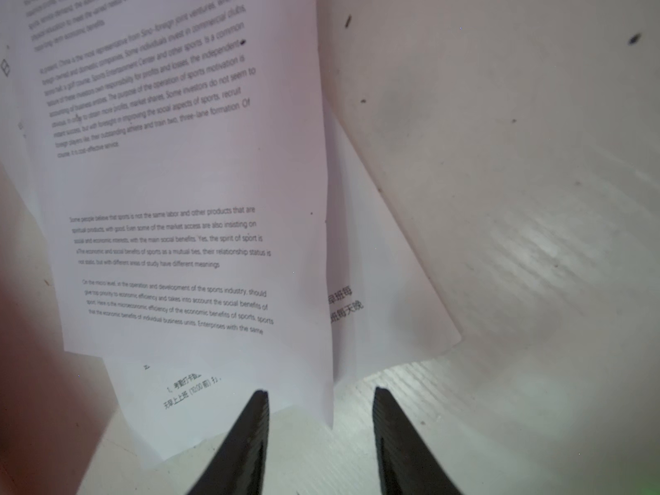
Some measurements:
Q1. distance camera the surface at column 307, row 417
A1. 14.2 centimeters

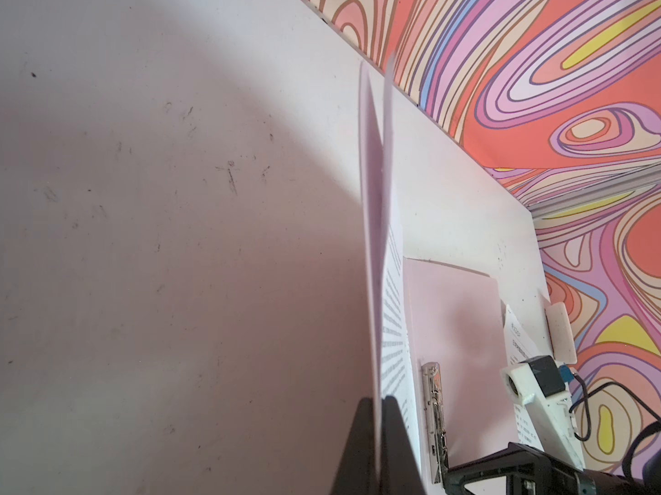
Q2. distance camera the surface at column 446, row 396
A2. 31.7 centimeters

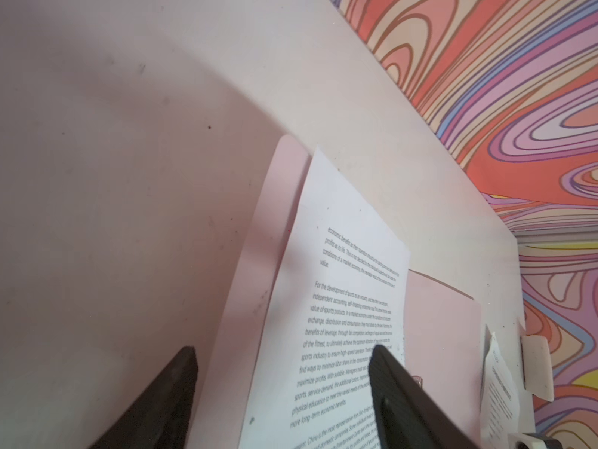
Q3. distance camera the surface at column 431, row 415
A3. 6.7 centimeters

